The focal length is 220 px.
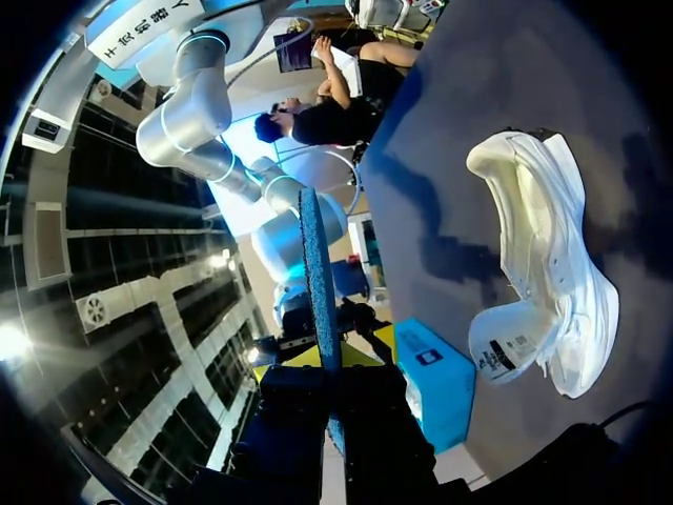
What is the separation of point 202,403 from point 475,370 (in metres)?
5.307

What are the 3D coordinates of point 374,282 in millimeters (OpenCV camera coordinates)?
(343, 214, 1868)

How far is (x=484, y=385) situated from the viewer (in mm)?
333

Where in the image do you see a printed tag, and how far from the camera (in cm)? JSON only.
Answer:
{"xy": [504, 348], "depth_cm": 12.8}

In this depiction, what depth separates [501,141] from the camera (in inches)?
5.01

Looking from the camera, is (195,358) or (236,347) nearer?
(195,358)

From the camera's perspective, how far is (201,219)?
17.475ft

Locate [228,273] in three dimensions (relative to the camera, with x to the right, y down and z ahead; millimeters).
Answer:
(-3179, 471, 6150)

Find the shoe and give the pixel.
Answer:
(546,285)

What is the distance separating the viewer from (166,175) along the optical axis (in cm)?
406.1

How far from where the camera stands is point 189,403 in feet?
10.164

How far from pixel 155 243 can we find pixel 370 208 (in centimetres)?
470.5

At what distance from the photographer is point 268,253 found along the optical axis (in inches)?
14.97

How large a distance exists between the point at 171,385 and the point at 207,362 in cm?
130.5

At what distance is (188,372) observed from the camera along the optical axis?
347.3cm

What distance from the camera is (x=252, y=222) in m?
1.994

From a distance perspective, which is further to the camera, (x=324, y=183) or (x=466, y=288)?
(x=324, y=183)

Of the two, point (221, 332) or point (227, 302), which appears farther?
point (227, 302)

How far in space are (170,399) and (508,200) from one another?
4986 millimetres
